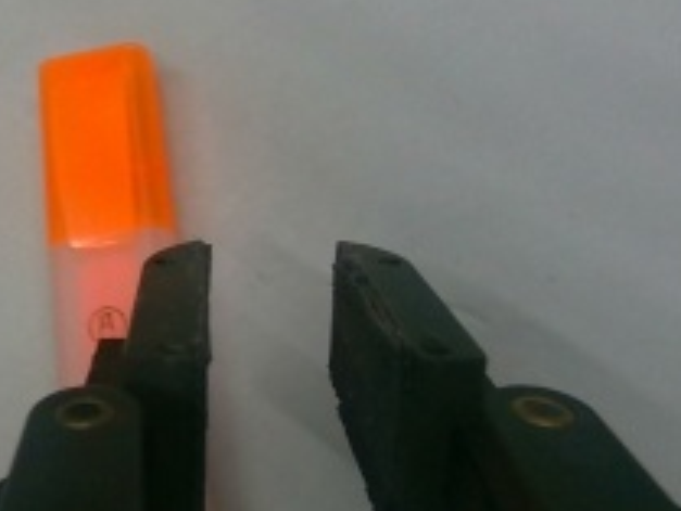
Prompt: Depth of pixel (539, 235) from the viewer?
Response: Around 139 mm.

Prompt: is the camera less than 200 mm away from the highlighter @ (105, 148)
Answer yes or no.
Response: Yes

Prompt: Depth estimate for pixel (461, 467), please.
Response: Somewhere near 79 mm.

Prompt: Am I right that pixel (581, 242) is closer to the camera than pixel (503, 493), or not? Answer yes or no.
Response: No

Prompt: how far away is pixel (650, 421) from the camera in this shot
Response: It's 132 mm away.

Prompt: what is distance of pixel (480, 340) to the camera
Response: The camera is 135 mm from pixel (480, 340).

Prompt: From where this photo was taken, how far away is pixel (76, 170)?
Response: About 128 mm from the camera.

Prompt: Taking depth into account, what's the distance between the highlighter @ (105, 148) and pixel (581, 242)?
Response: Straight line: 90 mm.

